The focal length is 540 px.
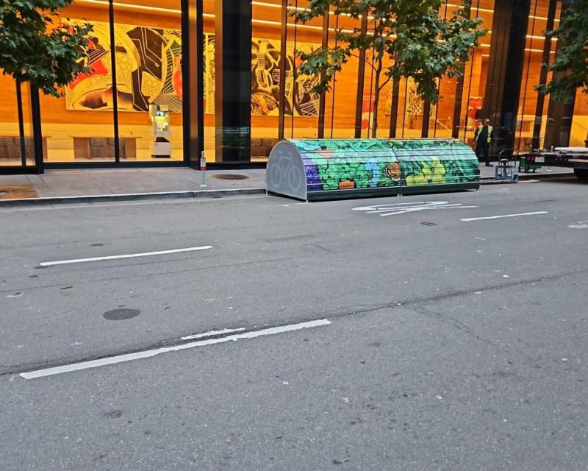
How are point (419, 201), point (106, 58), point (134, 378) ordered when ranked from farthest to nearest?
point (106, 58), point (419, 201), point (134, 378)

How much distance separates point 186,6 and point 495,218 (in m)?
12.7

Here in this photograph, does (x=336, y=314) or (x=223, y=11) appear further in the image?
(x=223, y=11)

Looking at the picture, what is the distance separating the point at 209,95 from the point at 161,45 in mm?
2337

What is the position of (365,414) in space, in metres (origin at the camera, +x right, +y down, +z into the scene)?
(0.48, 1.20, 3.64)

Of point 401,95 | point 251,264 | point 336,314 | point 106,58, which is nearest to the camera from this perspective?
point 336,314

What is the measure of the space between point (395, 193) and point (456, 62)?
4.88 metres

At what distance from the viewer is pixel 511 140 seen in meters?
24.4

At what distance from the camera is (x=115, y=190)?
13.2 meters

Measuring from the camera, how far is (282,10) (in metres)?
19.0

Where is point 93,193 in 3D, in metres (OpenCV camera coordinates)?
(-4.67, -0.99, 12.70)

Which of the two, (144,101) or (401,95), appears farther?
(401,95)

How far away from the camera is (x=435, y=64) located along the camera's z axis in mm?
15156

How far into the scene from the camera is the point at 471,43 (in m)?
15.6

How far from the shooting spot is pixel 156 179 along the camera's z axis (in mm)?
15391

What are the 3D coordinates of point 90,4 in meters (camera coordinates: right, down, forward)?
(-6.39, -7.22, 17.05)

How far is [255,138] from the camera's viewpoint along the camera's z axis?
19.1 meters

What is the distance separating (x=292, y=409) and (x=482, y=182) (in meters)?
15.4

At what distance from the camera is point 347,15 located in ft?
64.5

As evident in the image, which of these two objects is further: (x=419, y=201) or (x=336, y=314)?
(x=419, y=201)

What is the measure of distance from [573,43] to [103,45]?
1678cm

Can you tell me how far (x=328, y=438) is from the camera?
3.36 meters

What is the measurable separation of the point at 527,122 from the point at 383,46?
12.3m
